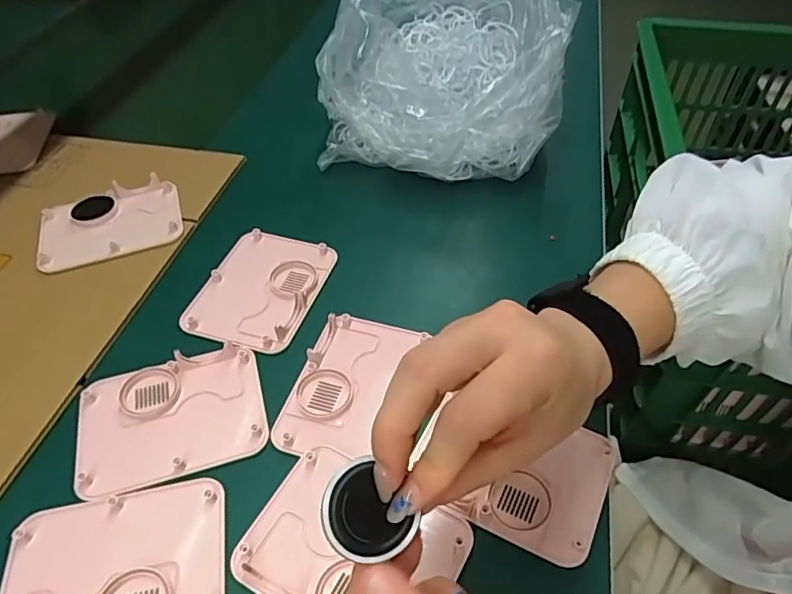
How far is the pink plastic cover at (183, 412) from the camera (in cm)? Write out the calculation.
Opposite edges: (76, 443), (262, 393)
Physical span ≈ 13.9 cm
Span in the image = √((262 − 76)² + (443 − 393)²) = 193 px
Focal length ≈ 530 px
Distance from the camera = focal length × physical span ÷ span in the image = 530 × 13.9 ÷ 193 = 38.2 cm
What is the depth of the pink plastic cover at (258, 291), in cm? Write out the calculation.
Opposite edges: (180, 325), (337, 256)
Physical span ≈ 14.9 cm
Span in the image = √((337 − 180)² + (325 − 256)²) = 171 px
Distance from the camera = focal length × physical span ÷ span in the image = 530 × 14.9 ÷ 171 = 46.2 cm
